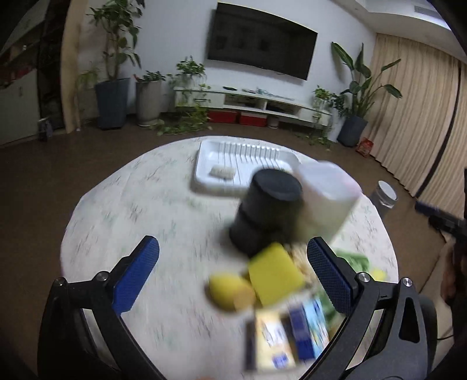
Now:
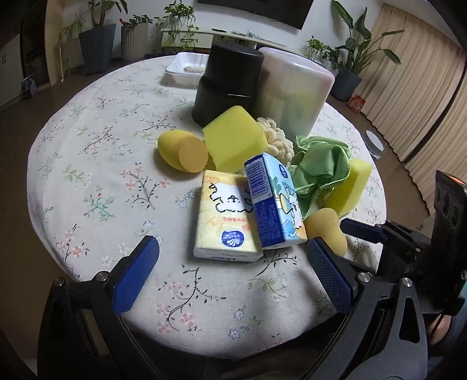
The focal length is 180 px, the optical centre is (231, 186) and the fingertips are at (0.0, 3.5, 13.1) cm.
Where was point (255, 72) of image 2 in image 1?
[292, 210]
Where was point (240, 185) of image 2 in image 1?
[283, 322]
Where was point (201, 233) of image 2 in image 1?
[260, 363]
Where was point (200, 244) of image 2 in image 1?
[260, 369]
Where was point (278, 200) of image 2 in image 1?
[313, 338]
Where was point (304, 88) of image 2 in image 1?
[334, 213]
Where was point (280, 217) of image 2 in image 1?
[313, 348]
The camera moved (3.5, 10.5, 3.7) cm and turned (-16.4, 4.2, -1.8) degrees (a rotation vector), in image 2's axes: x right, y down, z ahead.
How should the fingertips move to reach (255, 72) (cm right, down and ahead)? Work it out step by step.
In image 1: (292, 210)
Lens distortion: too large to triangulate
Estimated depth ≈ 18.7 cm
Right of the camera ≈ 2.9 cm
Down from the camera ≈ -14.0 cm
Offset = (right, down, depth) − fingertips = (2.9, -14.0, 18.7) − (0.0, 3.5, 13.1) = (2.9, -17.5, 5.6) cm
Between the fingers? no
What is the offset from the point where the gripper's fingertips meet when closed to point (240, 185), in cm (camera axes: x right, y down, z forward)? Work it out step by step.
In image 1: (283, 322)
Lens distortion: too large to triangulate
Estimated depth ≈ 16.0 cm
Right of the camera = (x − centre x) × depth / focal length = (240 − 231) × 16.0 / 180 = 0.8 cm
Down from the camera = (y − centre y) × depth / focal length = (185 − 186) × 16.0 / 180 = -0.1 cm
Offset = (right, down, depth) − fingertips = (0.8, -0.1, 16.0) − (0.0, 3.5, 13.1) = (0.8, -3.6, 2.9) cm
Between the fingers? no
